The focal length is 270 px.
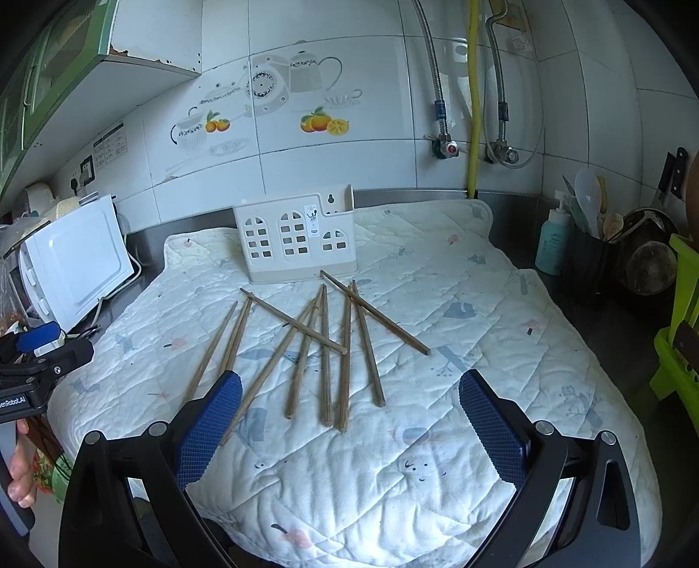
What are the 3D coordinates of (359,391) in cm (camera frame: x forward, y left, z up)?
(24.1, -1.0, -8.8)

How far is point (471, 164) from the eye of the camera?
0.477 meters

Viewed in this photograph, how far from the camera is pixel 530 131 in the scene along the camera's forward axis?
421 mm

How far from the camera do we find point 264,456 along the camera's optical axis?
0.604ft

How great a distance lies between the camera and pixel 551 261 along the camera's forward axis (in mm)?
397

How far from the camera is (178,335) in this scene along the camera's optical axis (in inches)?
13.16

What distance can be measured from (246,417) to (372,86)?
59.1cm

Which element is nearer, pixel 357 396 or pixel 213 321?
pixel 357 396

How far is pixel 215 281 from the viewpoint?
18.78 inches

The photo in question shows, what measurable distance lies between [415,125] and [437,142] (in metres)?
0.059

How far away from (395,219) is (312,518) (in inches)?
20.34

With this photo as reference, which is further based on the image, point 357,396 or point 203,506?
point 357,396

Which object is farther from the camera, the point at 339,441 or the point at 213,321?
the point at 213,321

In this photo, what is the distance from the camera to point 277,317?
0.360 meters

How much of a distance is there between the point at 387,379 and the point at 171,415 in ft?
0.753

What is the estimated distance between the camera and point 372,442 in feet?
0.632

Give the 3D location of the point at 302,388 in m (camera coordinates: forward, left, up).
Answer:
(0.250, 0.045, -0.089)

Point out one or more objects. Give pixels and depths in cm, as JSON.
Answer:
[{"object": "caddy", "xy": [297, 238], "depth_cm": 41.1}, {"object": "quilt", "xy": [437, 459], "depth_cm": 17.0}, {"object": "bottle", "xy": [552, 240], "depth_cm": 38.1}, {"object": "chopsticks", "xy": [326, 371], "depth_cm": 26.2}, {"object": "tiled wall", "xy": [349, 131], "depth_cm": 47.5}]
